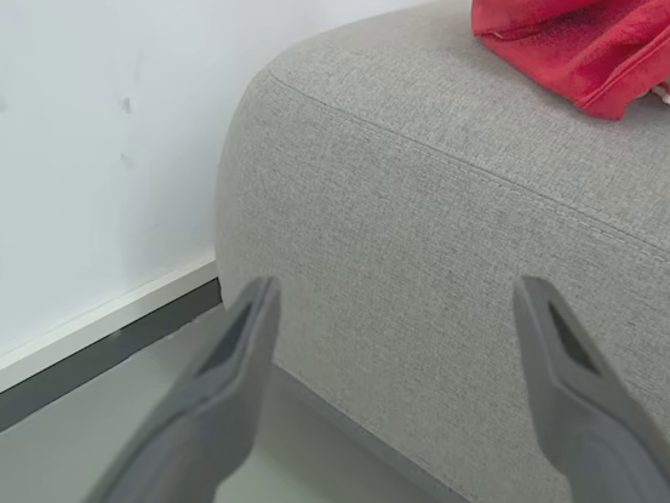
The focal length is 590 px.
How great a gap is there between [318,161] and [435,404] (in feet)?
0.556

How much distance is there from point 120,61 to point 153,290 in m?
0.219

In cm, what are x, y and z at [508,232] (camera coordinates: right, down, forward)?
(9.4, -1.1, 30.6)

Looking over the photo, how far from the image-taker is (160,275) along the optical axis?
607 mm

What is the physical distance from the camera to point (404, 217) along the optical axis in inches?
13.37

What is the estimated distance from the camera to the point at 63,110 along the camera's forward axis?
0.467 meters

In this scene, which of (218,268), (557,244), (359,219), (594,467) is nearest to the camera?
(594,467)

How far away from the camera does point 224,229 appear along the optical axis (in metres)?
0.448

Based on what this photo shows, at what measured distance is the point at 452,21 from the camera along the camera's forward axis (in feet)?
1.440

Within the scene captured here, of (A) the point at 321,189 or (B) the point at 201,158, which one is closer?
(A) the point at 321,189

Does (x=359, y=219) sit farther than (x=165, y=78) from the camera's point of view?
No

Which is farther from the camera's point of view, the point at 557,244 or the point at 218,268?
the point at 218,268

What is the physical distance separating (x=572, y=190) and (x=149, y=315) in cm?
44.6

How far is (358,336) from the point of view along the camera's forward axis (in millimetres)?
384

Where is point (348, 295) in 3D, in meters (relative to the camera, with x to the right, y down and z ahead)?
(0.010, 0.028, 0.378)

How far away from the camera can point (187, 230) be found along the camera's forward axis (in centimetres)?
61.0

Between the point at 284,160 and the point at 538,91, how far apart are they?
0.543 ft

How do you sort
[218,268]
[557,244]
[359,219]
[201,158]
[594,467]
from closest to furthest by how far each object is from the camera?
[594,467]
[557,244]
[359,219]
[218,268]
[201,158]

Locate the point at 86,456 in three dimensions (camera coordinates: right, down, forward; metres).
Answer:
(-0.211, 0.176, 0.514)

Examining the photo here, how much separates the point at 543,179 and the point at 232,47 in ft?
1.183

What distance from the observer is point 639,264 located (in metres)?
0.272

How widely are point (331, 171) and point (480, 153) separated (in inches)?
3.71

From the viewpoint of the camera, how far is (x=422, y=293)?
0.339 metres
